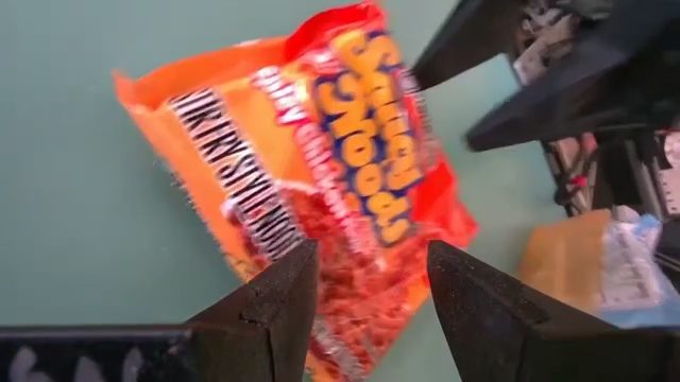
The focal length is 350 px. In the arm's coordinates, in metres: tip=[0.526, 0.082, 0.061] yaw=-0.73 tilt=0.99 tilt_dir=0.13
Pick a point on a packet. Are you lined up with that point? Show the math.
Packet: pixel (320, 180)
Spot straight below the gripper: (325, 262)
Error right in the picture ≈ -0.010 m
Error up in the picture ≈ 0.026 m
Picture right, in the arm's axes = (cos(yaw), sin(yaw)) = (cos(-0.73), sin(-0.73)) = (0.745, -0.667)
Picture up, in the arm's axes = (-sin(yaw), cos(yaw)) = (0.667, 0.745)
Move = error right × picture right + error up × picture up = -0.010 × (0.745, -0.667) + 0.026 × (0.667, 0.745) = (0.010, 0.026) m
New position = tip + move = (0.526, 0.082) + (0.010, 0.026) = (0.536, 0.108) m
Distance to move = √(0.010² + 0.026²) = 0.028 m
Lined up (within 0.02 m)? 0.028 ≥ 0.02, so no
